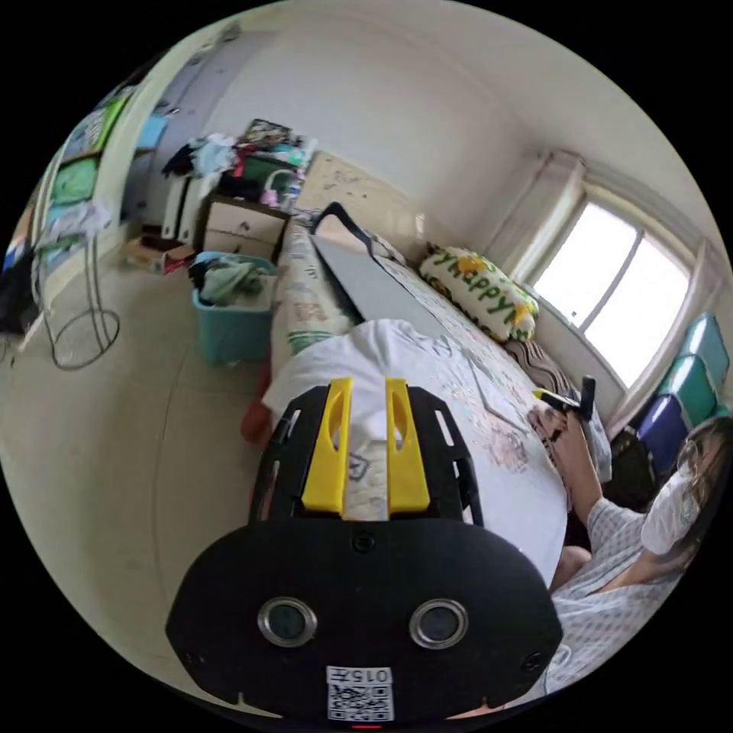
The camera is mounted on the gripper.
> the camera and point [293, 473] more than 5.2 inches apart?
No.
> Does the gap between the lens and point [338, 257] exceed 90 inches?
No.
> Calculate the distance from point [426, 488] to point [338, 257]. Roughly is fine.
Approx. 42 inches.
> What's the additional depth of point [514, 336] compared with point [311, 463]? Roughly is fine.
Approx. 59 inches.
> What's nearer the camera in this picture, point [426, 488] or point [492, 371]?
Point [426, 488].
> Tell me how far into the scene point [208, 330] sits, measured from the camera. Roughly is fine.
Approx. 26 inches.
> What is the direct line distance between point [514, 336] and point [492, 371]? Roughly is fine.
Approx. 41 inches.
